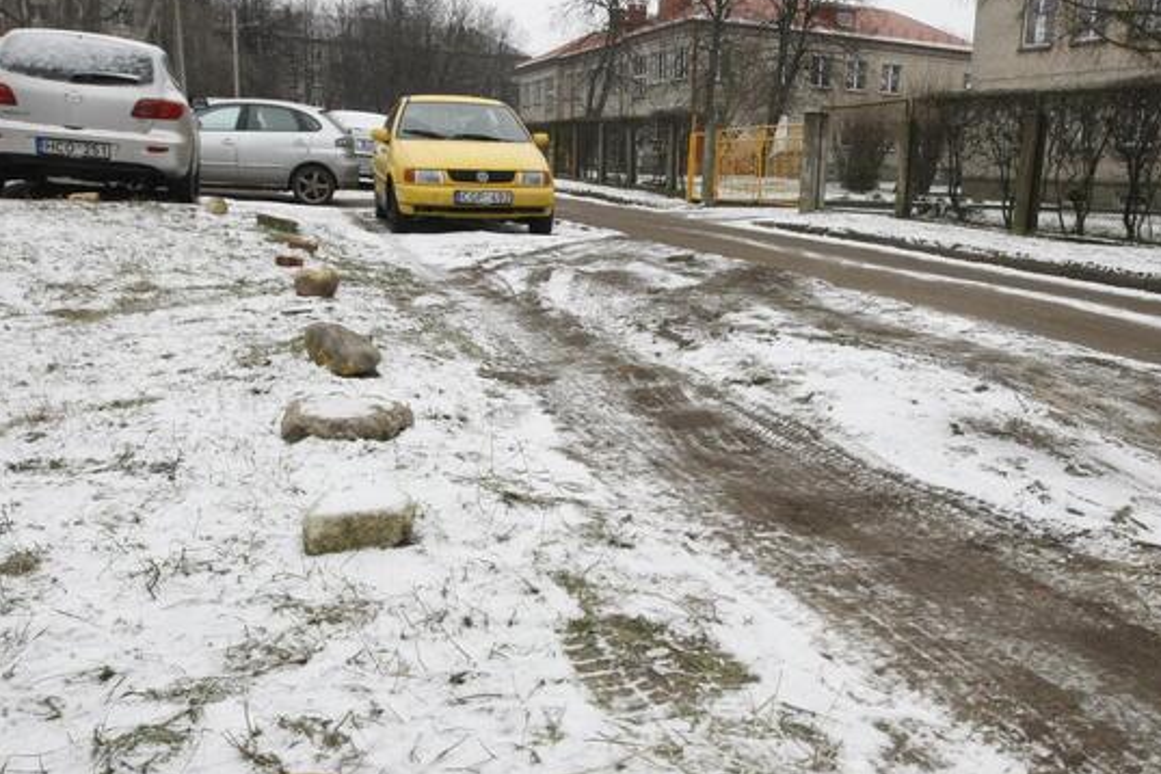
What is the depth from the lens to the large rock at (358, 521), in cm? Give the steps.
Edges: (300, 526), (417, 513)
Real span across the view ≈ 30.7 cm
Apparent span = sqrt((417 - 300)^2 + (526 - 513)^2) = 118 px
Focal length ≈ 1030 px
Distance = focal length * real span / apparent span = 1030 * 30.7 / 118 = 268.0 cm
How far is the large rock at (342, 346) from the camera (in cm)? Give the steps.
Edges: (303, 334), (379, 369)
Real span across the view ≈ 35.8 cm
Apparent span = sqrt((379 - 303)^2 + (369 - 334)^2) = 84 px
Distance = focal length * real span / apparent span = 1030 * 35.8 / 84 = 439.0 cm
